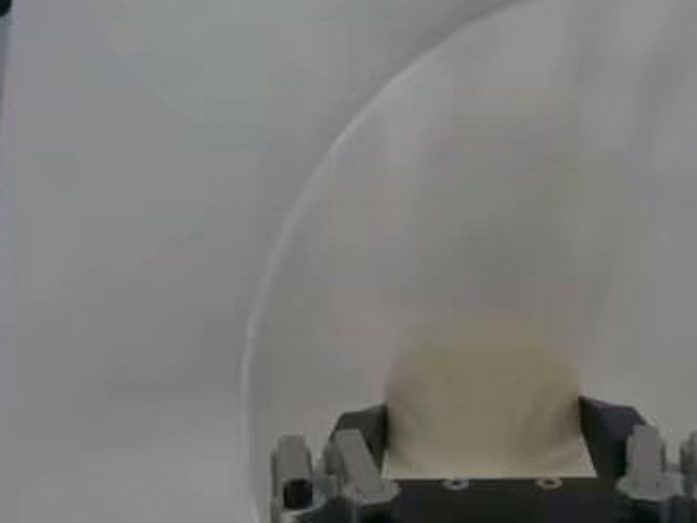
how far away is the spot at pixel (442, 215) from the camera in this shot
Answer: about 24.3 cm
Is the spot at pixel (63, 4) at less than 20 cm from the camera?
Answer: no
Compute the depth of the spot at pixel (233, 414) in camera coordinates.
Answer: about 25.7 cm
